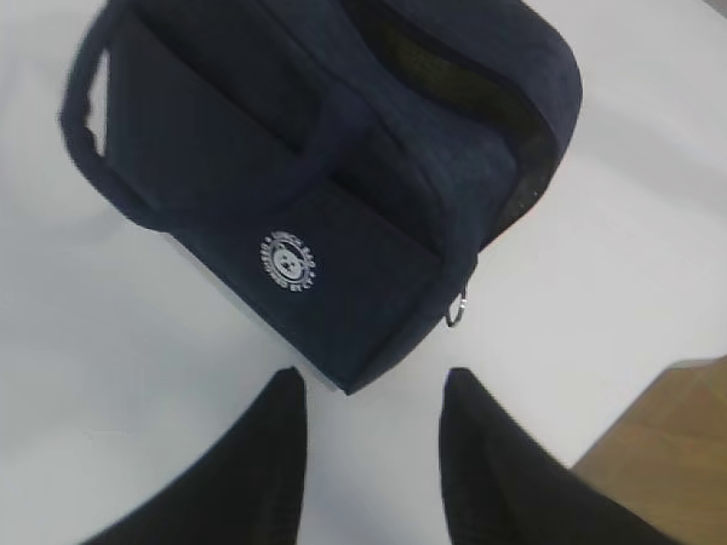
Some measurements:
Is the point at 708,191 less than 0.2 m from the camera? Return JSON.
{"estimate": false}
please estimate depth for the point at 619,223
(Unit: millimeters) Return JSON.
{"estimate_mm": 491}
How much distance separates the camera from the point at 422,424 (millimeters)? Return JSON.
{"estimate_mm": 372}
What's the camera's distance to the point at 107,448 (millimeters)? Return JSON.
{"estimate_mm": 328}
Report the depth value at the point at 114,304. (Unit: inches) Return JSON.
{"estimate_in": 14.5}
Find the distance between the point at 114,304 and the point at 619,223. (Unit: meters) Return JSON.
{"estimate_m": 0.388}
